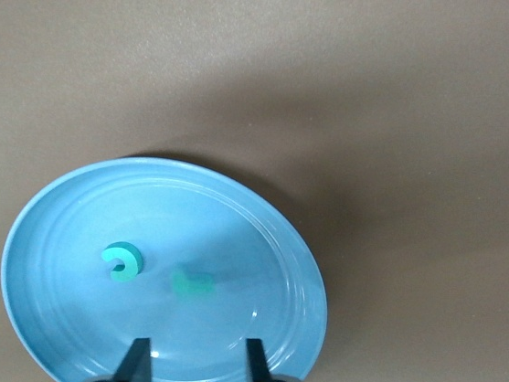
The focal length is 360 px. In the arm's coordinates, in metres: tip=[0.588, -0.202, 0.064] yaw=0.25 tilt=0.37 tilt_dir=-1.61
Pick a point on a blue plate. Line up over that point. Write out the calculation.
Blue plate: pixel (44, 238)
Going straight down, the gripper lands at: (213, 280)
Offset right in the picture ≈ -0.100 m
Offset up in the picture ≈ 0.030 m
Picture right, in the arm's axes = (cos(yaw), sin(yaw)) = (cos(0.25), sin(0.25)) = (0.969, 0.247)
Picture up, in the arm's axes = (-sin(yaw), cos(yaw)) = (-0.247, 0.969)
Move = offset right · picture right + offset up · picture up = -0.100 · (0.969, 0.247) + 0.030 · (-0.247, 0.969) = (-0.104, 0.004) m
Target = tip + move = (0.588, -0.202) + (-0.104, 0.004) = (0.484, -0.198) m
Distance to move = √((-0.104)² + 0.004²) = 0.104 m
Lined up to begin with (within 0.02 m)? 0.104 ≥ 0.02, so no
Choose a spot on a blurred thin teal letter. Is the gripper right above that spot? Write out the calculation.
Blurred thin teal letter: pixel (191, 284)
Going straight down, the gripper lands at: (213, 280)
Offset right in the picture ≈ -0.014 m
Offset up in the picture ≈ -0.005 m
Picture right, in the arm's axes = (cos(yaw), sin(yaw)) = (cos(0.25), sin(0.25)) = (0.969, 0.247)
Picture up, in the arm's axes = (-sin(yaw), cos(yaw)) = (-0.247, 0.969)
Move = offset right · picture right + offset up · picture up = -0.014 · (0.969, 0.247) + (-0.005) · (-0.247, 0.969) = (-0.012, -0.008) m
Target = tip + move = (0.588, -0.202) + (-0.012, -0.008) = (0.576, -0.210) m
Distance to move = √((-0.012)² + (-0.008)²) = 0.014 m
Lined up (within 0.02 m)? 0.014 < 0.02, so yes
